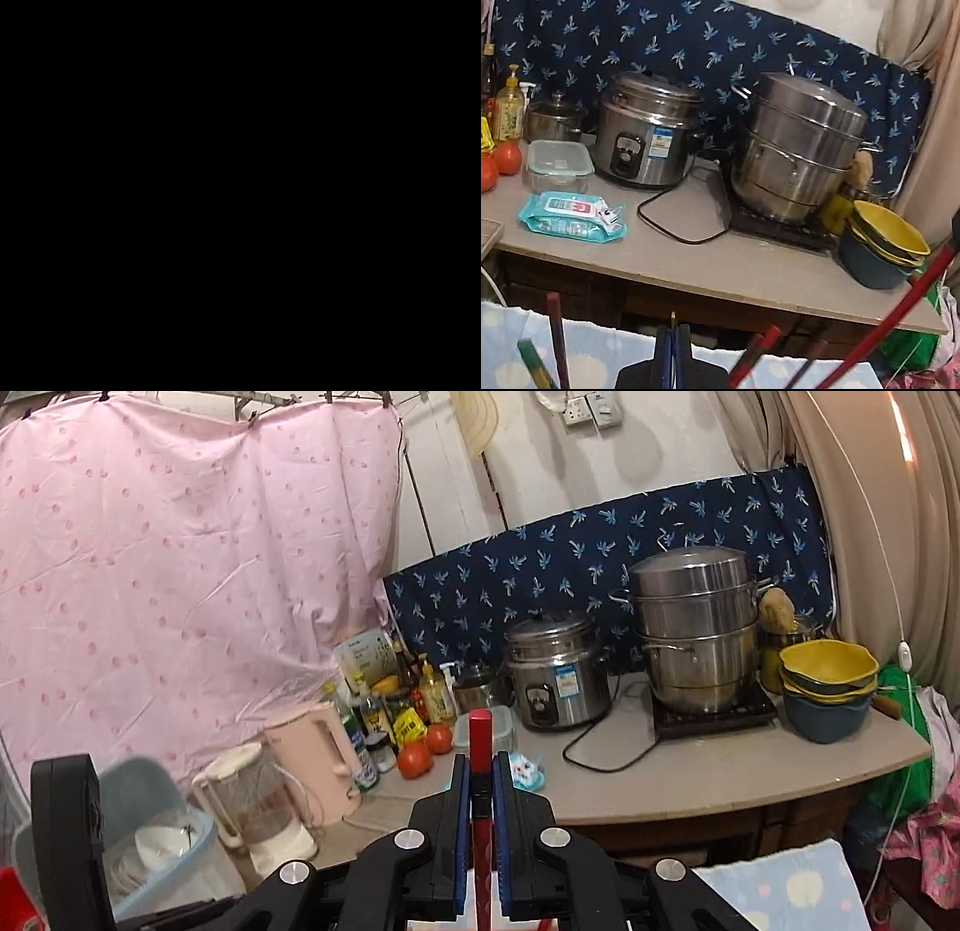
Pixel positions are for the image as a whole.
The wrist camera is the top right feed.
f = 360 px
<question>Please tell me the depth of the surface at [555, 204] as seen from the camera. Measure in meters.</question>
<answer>Looking through the camera, the surface at [555, 204] is about 0.614 meters away.</answer>
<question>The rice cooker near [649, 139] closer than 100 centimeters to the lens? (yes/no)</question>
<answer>Yes.</answer>
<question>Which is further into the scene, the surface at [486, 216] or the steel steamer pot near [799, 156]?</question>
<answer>Depth comparison of the surface at [486, 216] and the steel steamer pot near [799, 156]: the farther is the steel steamer pot near [799, 156].</answer>
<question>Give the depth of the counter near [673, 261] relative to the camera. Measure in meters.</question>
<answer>In camera coordinates, the counter near [673, 261] has a depth of 0.645 meters.</answer>
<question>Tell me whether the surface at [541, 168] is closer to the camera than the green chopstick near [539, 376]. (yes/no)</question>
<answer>No.</answer>
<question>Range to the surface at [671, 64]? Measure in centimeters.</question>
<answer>The estimated depth of the surface at [671, 64] from the camera is 100.6 centimeters.</answer>
